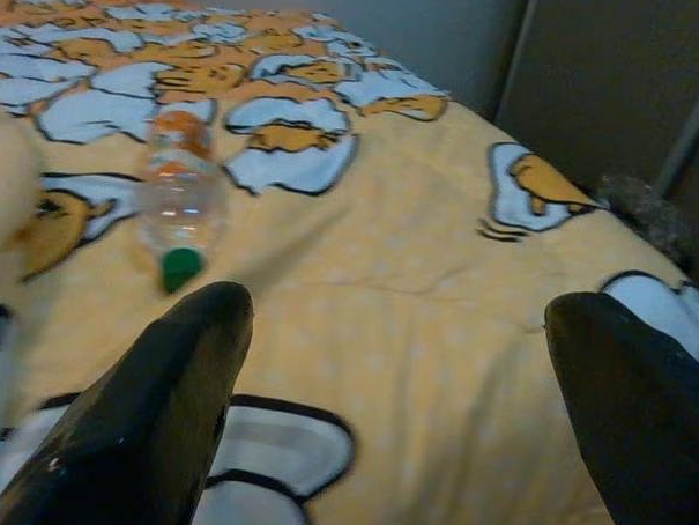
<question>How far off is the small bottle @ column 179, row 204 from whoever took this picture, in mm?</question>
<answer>Approximately 334 millimeters</answer>
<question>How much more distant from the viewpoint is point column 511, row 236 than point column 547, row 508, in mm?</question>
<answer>Approximately 63 millimeters</answer>
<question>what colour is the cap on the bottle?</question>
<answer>the bottle's cap is green.</answer>
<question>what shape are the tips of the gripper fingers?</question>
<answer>rounded and tapered</answer>
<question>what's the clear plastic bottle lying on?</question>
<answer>a cartoon-patterned sheet</answer>
